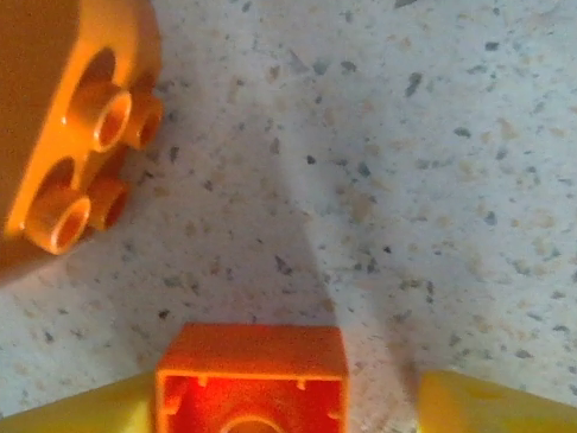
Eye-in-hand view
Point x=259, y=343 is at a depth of 8 centimeters.
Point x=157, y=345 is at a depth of 9 centimeters.
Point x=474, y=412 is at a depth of 7 centimeters.
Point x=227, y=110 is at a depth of 9 centimeters.
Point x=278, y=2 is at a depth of 8 centimeters.
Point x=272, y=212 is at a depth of 9 centimeters.
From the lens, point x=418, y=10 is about 8 centimeters away.
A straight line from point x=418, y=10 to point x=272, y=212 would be 4 centimeters long.
